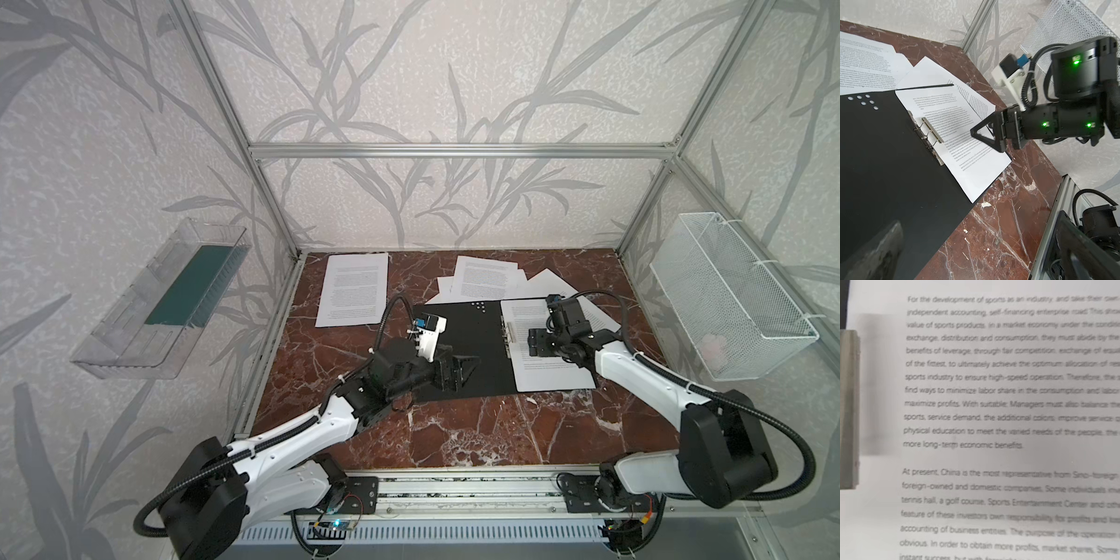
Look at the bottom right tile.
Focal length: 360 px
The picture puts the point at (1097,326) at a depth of 18.6 centimetres.
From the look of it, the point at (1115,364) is 18.3 centimetres from the camera.
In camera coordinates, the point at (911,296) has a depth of 19.1 centimetres.
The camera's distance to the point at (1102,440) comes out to 17.9 centimetres.
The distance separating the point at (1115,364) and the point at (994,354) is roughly 6.0 centimetres.
